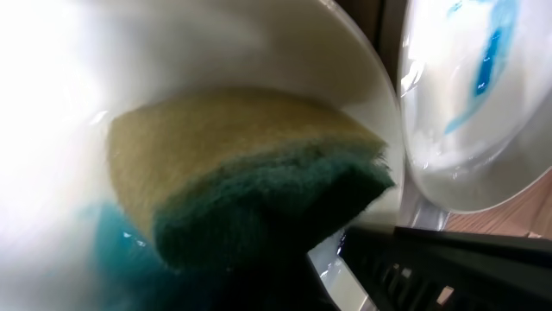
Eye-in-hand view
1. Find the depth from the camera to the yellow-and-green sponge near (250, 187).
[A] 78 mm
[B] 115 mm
A
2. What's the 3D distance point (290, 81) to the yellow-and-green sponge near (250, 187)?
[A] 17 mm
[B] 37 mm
B
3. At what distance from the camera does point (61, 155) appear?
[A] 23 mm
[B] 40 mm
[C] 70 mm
C
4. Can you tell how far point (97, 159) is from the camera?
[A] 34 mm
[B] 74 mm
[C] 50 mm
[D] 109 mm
B
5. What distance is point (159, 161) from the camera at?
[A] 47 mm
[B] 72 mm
B
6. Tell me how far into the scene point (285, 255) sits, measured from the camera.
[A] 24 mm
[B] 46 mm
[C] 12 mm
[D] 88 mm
D
